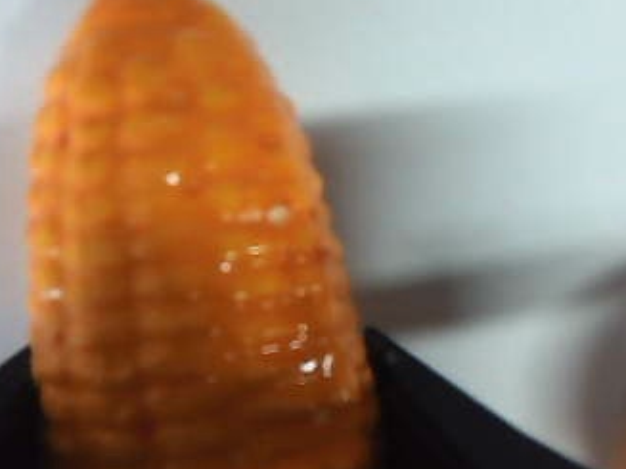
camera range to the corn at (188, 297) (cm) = 9.7
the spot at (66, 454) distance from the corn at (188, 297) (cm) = 2.4
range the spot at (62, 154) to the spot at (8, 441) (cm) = 3.4
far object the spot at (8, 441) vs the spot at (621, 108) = spot at (621, 108)
